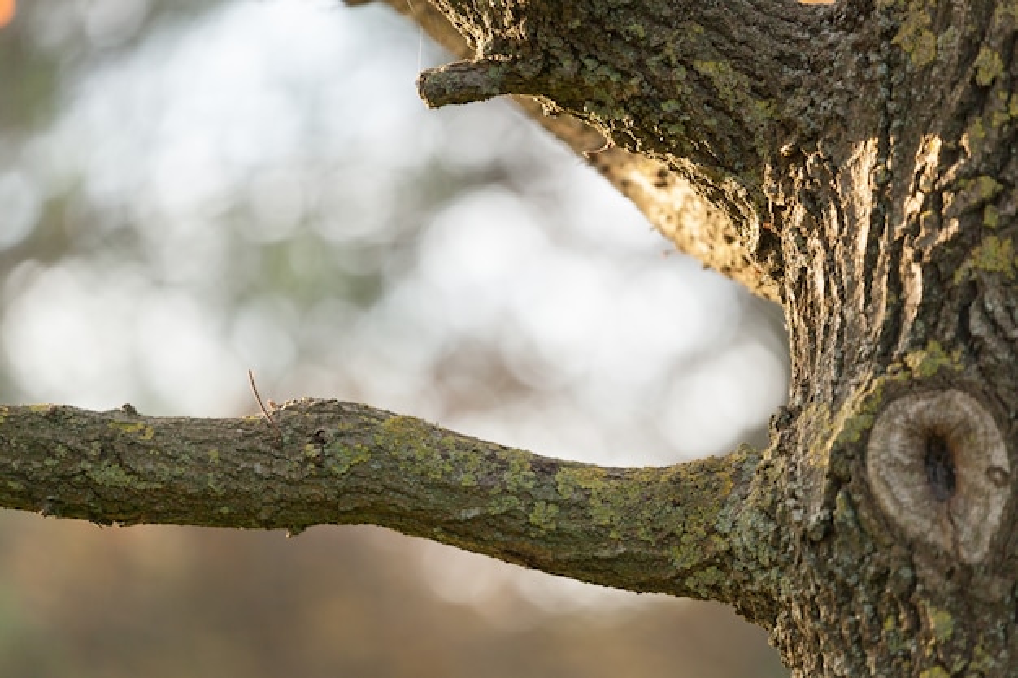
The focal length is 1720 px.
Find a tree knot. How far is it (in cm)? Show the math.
Pixel: (940, 470)
Endpoints: (909, 394), (978, 561)
Size in pixels = √((978 - 909)² + (561 - 394)²) = 181 px
Physical size ≈ 9.1 cm
Depth = focal length × physical size / size in pixels = 1720 × 9.1 / 181 = 86.5 cm
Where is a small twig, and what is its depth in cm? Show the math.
Pixel: (262, 405)
Endpoints: (247, 371), (282, 441)
Size in pixels = √((282 - 247)² + (441 - 371)²) = 78 px
Physical size ≈ 4.6 cm
Depth = focal length × physical size / size in pixels = 1720 × 4.6 / 78 = 101.4 cm
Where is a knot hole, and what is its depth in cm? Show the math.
Pixel: (939, 467)
Endpoints: (935, 433), (944, 501)
Size in pixels = √((944 - 935)² + (501 - 433)²) = 69 px
Physical size ≈ 3.5 cm
Depth = focal length × physical size / size in pixels = 1720 × 3.5 / 69 = 87.2 cm
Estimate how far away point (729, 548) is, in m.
0.952
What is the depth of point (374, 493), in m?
0.985
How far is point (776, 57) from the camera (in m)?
0.982
